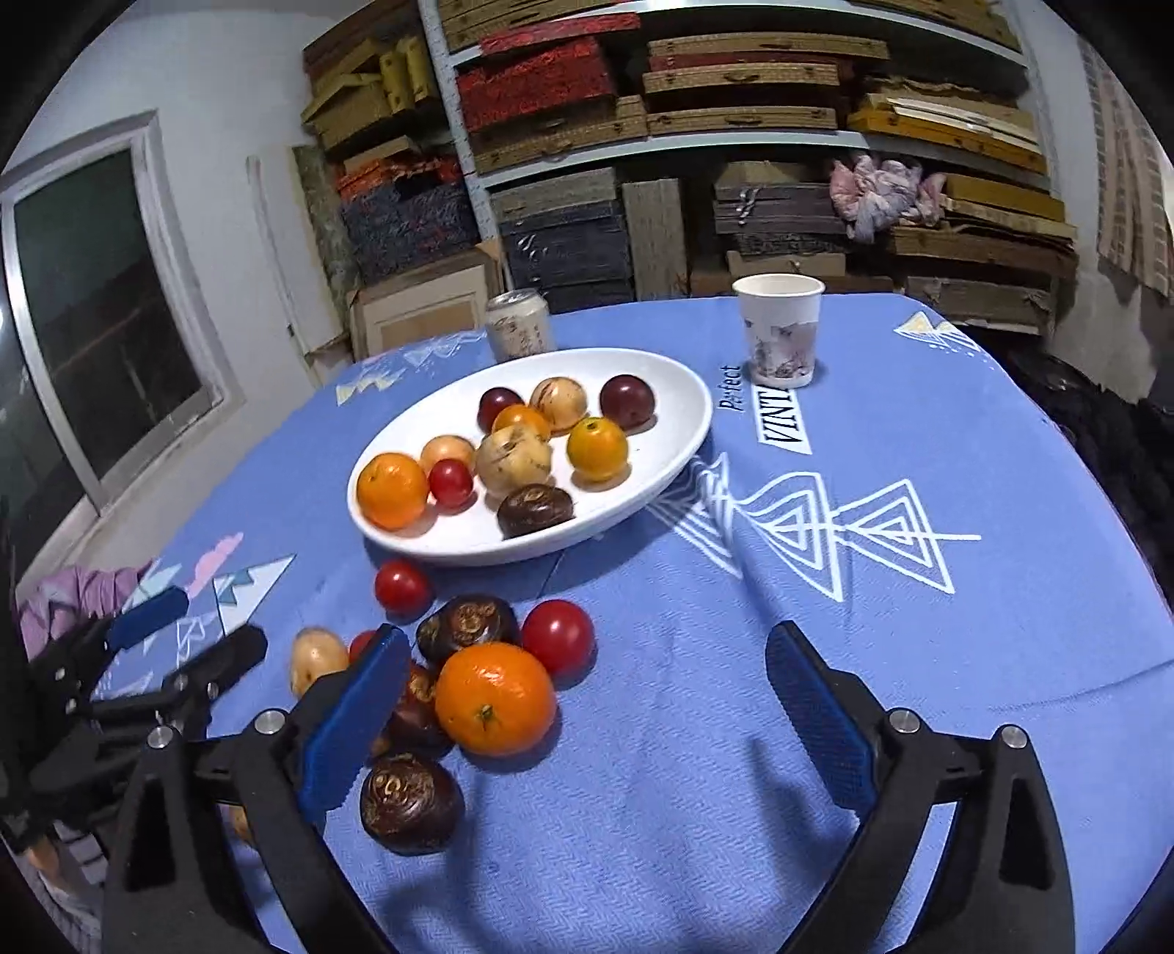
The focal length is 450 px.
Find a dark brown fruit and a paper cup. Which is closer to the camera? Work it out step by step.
Dark brown fruit: pixel (536, 508), depth ~ 23.1 cm
Paper cup: pixel (780, 306), depth ~ 29.2 cm
Depths: 23.1 < 29.2
Answer: dark brown fruit
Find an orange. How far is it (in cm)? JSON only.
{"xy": [495, 693], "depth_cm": 14.4}
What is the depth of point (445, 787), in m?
0.14
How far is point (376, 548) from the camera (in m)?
0.28
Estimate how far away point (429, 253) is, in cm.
135.6
